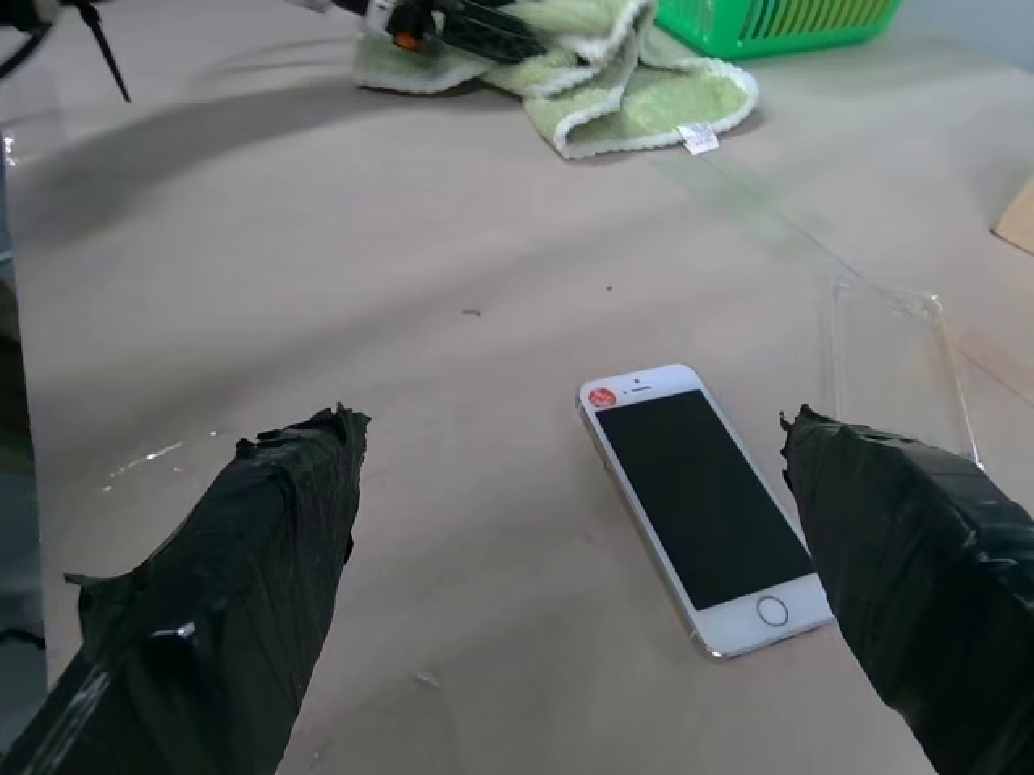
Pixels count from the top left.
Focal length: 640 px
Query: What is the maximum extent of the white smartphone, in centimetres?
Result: 11.3 centimetres
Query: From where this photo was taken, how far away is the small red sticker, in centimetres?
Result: 25.4 centimetres
